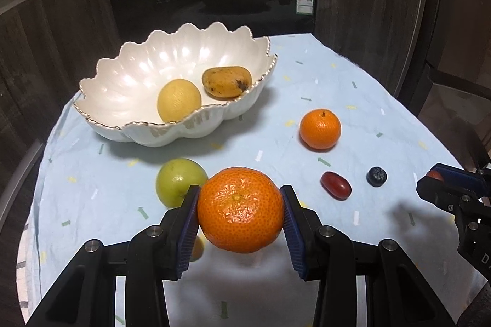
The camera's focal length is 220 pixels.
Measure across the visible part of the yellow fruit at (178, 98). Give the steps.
Physical size ~ 5.3 cm
Edge pixels: (158, 112), (196, 86)
Size in pixels = sqrt((196 - 158)**2 + (112 - 86)**2) = 46 px
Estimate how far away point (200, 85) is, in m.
0.325
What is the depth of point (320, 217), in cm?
17.6
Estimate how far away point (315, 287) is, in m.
0.131
